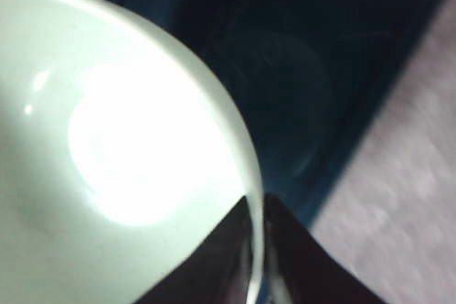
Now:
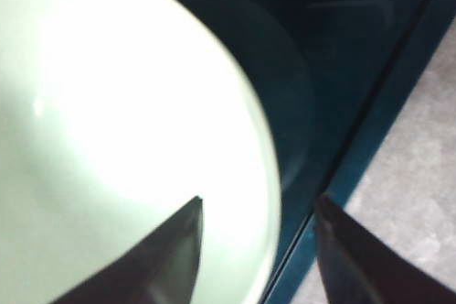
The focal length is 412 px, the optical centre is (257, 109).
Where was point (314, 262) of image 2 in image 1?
[332, 196]
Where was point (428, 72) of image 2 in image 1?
[428, 38]
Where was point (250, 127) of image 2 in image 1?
moved
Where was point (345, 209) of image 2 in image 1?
[359, 150]
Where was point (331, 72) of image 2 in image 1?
[352, 38]
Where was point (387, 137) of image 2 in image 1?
[394, 91]
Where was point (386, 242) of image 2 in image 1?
[391, 178]
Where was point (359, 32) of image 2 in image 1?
[375, 6]
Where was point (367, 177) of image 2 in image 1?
[378, 124]
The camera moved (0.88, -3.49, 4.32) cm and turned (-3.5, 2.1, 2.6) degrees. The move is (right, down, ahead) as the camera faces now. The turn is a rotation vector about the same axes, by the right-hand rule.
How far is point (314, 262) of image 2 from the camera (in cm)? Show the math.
In image 1: (332, 196)
Lens distortion: small
With the camera's turn undone = (332, 196) rotated by (3.5, -2.1, -2.6) degrees = (319, 166)
Shift in y = 166 − 262 = -96 px
Pixels from centre = 166 − 109 = 57 px
Depth = (focal length × move down − pixels from centre × move ahead) ÷ shift = (412 × (-3.49) − 57 × 4.32) ÷ (-96) = (-1437.88 − 246.24) ÷ (-96) = -1684.12 ÷ (-96) = 17.5 cm
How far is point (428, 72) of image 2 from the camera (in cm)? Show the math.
In image 1: (428, 38)
Lens distortion: small
With the camera's turn undone = (428, 38) rotated by (3.5, -2.1, -2.6) degrees = (409, 6)
Shift in y = 6 − 72 = -66 px
Pixels from centre = 6 − 109 = -103 px
Depth = (focal length × move down − pixels from centre × move ahead) ÷ shift = (412 × (-3.49) − (-103) × 4.32) ÷ (-66) = (-1437.88 − (-444.96)) ÷ (-66) = -992.92 ÷ (-66) = 15.0 cm
